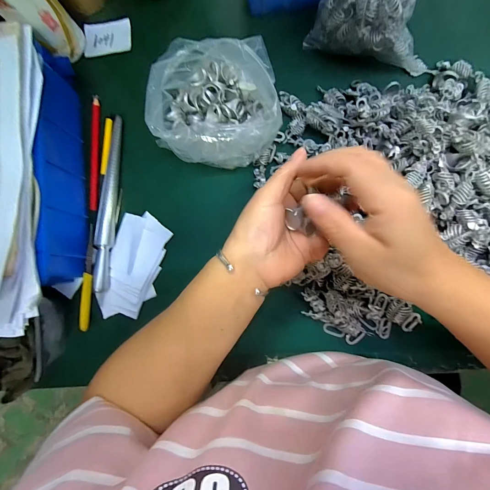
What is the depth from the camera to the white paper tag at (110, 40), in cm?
38.6
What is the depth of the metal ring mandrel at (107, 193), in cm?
34.8
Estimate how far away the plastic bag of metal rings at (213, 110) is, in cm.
32.1
